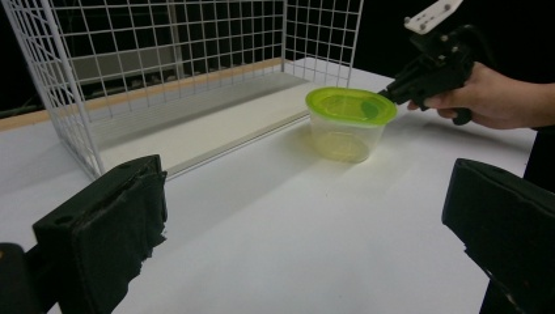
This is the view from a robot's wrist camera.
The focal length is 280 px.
nearer the camera, the spot at pixel x=412, y=90 or the spot at pixel x=378, y=215 = the spot at pixel x=378, y=215
the spot at pixel x=411, y=124 range from camera = 43.3 centimetres
the spot at pixel x=356, y=109 depth estimate = 38.0 centimetres
the spot at pixel x=303, y=241 distance to camera = 23.3 centimetres
the spot at pixel x=323, y=279 z distance from camera = 20.5 centimetres
the spot at pixel x=395, y=195 depth estimate = 28.9 centimetres
real distance the spot at pixel x=323, y=279 to the spot at pixel x=395, y=195 = 13.1 centimetres
